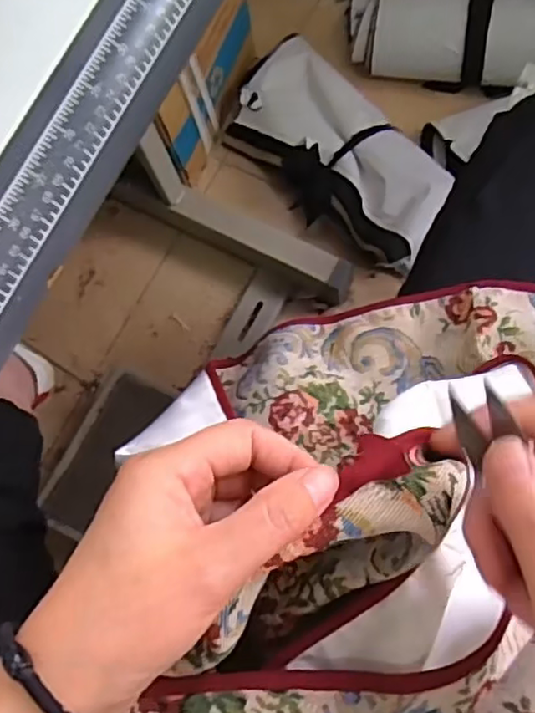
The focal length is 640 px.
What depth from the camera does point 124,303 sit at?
1095mm

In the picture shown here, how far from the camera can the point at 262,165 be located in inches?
42.60

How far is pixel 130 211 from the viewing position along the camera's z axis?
1.10m

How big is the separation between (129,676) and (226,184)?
102.5cm

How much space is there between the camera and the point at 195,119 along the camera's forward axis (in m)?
0.99

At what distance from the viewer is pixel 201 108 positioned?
1.00 m

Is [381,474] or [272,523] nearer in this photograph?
[272,523]

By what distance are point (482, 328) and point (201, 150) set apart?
72.2 cm

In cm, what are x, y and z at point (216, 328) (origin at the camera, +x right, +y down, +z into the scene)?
(-8.1, -4.3, 103.6)

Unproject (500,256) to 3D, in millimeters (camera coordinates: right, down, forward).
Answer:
(205, -88, 561)

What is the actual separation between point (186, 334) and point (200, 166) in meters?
0.29

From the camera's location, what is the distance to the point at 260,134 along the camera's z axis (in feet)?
3.44

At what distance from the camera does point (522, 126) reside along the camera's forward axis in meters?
0.56

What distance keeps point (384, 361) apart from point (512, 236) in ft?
0.53

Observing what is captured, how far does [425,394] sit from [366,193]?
1.990 ft

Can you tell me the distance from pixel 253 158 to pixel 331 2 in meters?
0.32

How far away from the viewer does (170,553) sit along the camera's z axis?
20.1 cm

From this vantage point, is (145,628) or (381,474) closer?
(145,628)

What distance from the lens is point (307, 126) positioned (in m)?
1.00

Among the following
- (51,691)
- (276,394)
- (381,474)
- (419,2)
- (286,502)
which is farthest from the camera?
(419,2)

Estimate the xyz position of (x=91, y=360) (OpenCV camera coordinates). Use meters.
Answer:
(-0.283, 0.008, 1.052)

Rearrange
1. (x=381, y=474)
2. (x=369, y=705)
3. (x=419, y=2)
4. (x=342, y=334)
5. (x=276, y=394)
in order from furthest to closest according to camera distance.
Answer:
(x=419, y=2) > (x=342, y=334) > (x=276, y=394) > (x=369, y=705) > (x=381, y=474)

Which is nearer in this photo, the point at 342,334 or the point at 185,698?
the point at 185,698
